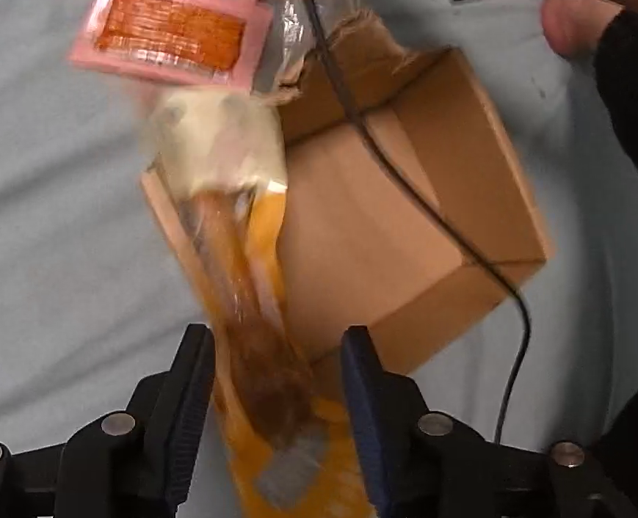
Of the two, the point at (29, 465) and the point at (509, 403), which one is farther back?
The point at (509, 403)

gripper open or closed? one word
Open

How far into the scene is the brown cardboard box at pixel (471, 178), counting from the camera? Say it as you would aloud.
Twenty-eight centimetres

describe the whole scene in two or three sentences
An open brown cardboard box sits on a grey cloth, with a black cable running across it. A yellow and clear packet with brown contents lies along the box's left side, and a pink-edged packet with orange-brown contents is at the top left. Two black gripper jaws come in from the bottom, and a bit of someone's skin and dark clothing shows at the top right.

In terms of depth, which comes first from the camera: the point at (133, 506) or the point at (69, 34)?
The point at (133, 506)

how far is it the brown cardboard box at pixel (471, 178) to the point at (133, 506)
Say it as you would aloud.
Twenty-seven centimetres

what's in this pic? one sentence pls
A gripper's black jaws are over a blurry yellow and clear packet with something brown inside, next to an open cardboard box on a grey cloth.

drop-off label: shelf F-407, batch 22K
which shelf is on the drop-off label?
The label says shelf F-407.

